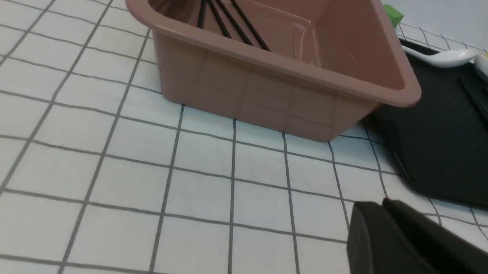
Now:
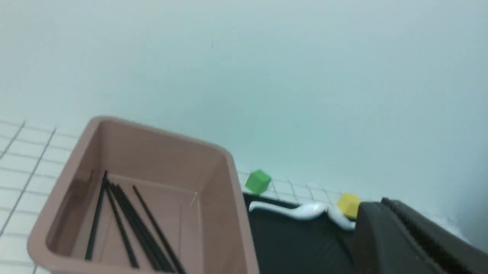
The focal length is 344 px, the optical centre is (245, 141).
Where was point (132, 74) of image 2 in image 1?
out of view
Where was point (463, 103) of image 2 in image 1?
out of view
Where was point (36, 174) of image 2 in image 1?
out of view
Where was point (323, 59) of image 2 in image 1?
out of view
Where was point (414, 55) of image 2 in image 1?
out of view
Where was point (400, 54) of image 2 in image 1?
out of view
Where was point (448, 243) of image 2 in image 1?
on the gripper
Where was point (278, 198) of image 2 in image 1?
[409, 42]
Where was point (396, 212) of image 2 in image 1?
on the gripper
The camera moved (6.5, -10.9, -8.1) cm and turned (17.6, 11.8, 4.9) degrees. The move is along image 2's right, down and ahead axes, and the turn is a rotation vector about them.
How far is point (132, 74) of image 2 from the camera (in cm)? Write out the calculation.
Same point in image 1: out of view, so can't triangulate
Estimated depth ≈ 58.3 cm
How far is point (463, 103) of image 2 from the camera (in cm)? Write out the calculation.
Same point in image 1: out of view, so can't triangulate
Estimated depth ≈ 74.3 cm
